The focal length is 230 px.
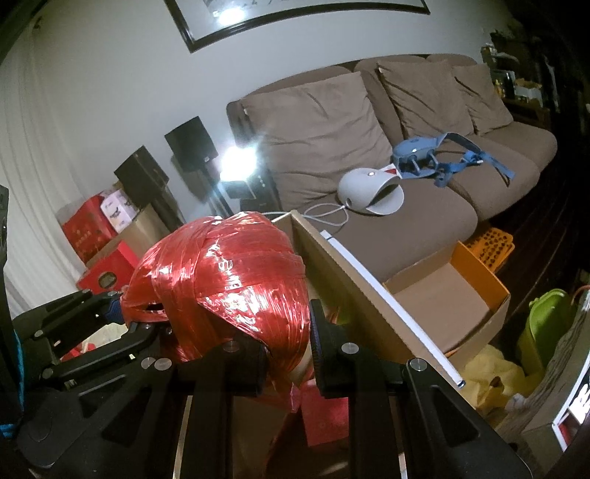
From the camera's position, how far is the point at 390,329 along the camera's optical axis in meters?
0.172

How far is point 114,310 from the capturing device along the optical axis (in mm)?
107

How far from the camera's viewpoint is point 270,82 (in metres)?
0.949

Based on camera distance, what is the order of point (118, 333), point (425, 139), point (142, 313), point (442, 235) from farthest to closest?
point (425, 139)
point (442, 235)
point (118, 333)
point (142, 313)

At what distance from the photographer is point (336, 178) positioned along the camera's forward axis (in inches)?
32.10

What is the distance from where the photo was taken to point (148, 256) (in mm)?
109

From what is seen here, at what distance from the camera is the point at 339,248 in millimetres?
428

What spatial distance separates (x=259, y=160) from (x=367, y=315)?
2.568 feet

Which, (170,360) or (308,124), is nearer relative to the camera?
(170,360)

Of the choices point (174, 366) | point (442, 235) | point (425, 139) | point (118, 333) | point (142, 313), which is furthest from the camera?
point (425, 139)

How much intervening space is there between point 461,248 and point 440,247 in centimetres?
8.3

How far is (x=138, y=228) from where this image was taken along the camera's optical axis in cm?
78.6

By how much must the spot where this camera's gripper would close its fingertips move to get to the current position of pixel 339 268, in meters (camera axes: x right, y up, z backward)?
(0.056, 0.010, -0.123)

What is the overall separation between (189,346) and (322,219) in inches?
26.14

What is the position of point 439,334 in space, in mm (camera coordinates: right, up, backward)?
(394, -235, -464)

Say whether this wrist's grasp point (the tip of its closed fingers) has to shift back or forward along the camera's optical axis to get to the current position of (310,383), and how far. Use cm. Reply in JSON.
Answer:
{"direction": "forward", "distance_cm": 5.3}

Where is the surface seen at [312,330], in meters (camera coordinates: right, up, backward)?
(0.011, -0.038, -0.096)

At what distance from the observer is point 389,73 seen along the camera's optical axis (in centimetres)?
78.9

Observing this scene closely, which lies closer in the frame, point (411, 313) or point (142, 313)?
point (142, 313)

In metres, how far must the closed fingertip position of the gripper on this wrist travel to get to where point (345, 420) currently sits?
0.117

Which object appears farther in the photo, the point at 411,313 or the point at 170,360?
the point at 411,313

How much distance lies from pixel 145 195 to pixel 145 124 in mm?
455

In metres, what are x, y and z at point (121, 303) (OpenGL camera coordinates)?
(-0.097, -0.034, -0.102)

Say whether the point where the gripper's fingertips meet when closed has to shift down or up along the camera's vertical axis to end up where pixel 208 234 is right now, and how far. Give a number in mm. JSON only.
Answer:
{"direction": "up", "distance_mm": 41}

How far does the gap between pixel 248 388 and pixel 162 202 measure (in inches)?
42.20

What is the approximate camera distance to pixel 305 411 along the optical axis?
159 mm

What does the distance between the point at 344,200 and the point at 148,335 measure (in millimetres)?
703
